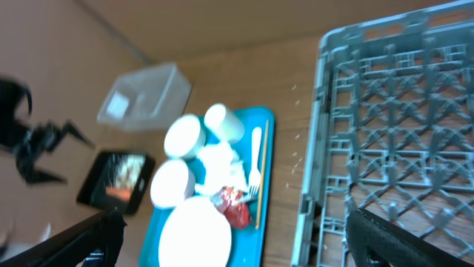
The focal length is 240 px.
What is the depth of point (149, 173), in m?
0.677
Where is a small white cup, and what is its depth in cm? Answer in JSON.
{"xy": [223, 122], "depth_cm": 52.9}
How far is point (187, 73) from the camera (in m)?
0.862
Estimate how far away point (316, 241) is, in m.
0.392
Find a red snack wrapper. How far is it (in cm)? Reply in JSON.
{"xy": [234, 210], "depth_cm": 46.5}
